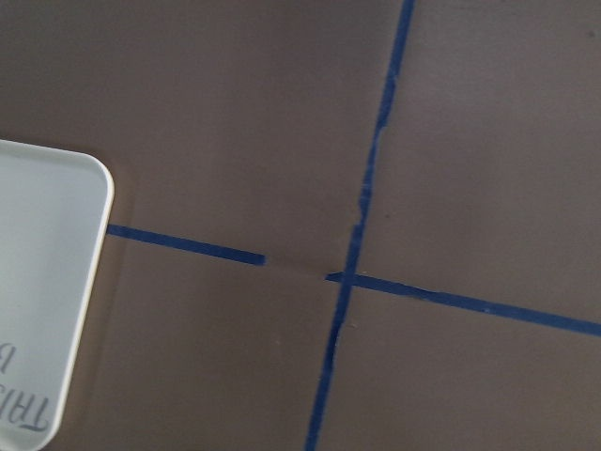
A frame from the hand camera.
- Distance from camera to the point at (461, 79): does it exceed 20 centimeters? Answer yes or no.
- yes
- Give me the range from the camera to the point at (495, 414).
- 34.1 centimeters
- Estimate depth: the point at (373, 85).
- 37.5 centimeters
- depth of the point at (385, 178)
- 36.8 centimeters
